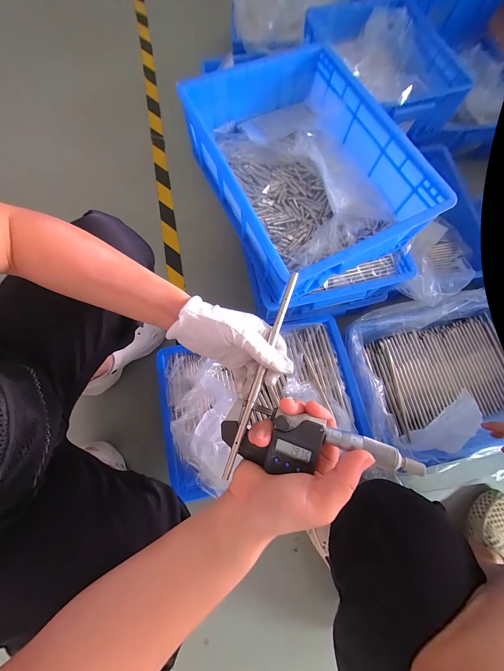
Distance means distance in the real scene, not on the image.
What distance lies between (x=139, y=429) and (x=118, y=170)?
1291 mm

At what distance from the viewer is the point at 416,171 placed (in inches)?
14.24

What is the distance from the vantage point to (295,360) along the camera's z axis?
48.3cm

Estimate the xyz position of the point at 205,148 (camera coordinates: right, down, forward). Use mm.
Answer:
(-76, -309, 376)

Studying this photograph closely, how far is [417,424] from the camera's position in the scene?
51.7 centimetres

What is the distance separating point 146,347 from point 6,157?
55.27 inches

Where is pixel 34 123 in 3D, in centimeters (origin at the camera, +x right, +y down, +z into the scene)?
(-95.5, -93.5, 100.2)

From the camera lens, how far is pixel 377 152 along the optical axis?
0.404 metres

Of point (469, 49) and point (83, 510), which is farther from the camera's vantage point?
point (469, 49)

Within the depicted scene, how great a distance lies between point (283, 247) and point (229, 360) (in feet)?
0.847

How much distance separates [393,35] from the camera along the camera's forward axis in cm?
58.9

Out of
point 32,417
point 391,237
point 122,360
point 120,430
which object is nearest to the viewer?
point 32,417

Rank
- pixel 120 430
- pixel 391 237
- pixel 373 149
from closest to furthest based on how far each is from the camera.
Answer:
pixel 391 237 < pixel 373 149 < pixel 120 430

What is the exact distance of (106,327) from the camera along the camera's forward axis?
1.068 ft

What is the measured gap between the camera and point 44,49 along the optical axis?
0.751 meters

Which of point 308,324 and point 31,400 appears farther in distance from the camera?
point 308,324

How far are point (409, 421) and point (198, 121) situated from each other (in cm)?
71.0

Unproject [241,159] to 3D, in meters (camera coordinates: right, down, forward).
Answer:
(-0.022, -0.352, 0.454)

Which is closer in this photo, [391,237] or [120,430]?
[391,237]

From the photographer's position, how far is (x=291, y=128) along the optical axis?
16.47 inches

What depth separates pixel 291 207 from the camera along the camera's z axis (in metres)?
0.437

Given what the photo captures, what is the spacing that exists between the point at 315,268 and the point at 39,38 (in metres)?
1.227

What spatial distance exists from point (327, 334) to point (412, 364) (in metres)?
0.245
